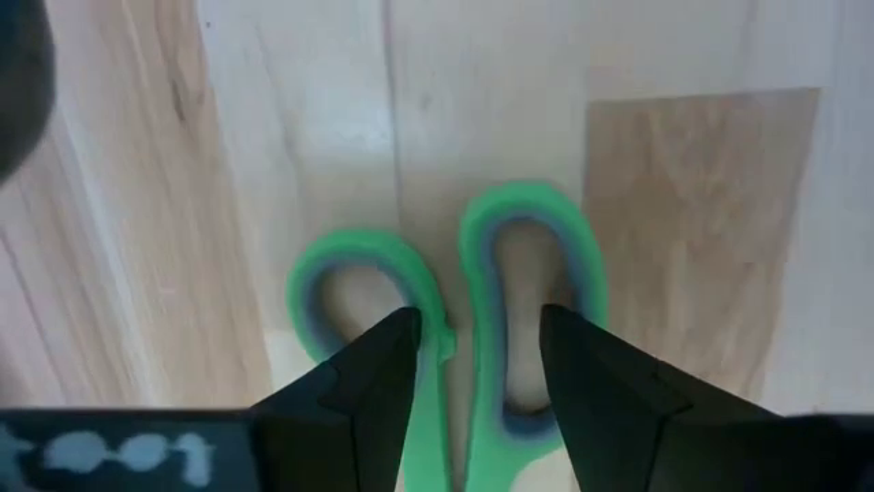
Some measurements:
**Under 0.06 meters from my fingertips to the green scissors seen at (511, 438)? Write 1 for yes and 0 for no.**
1

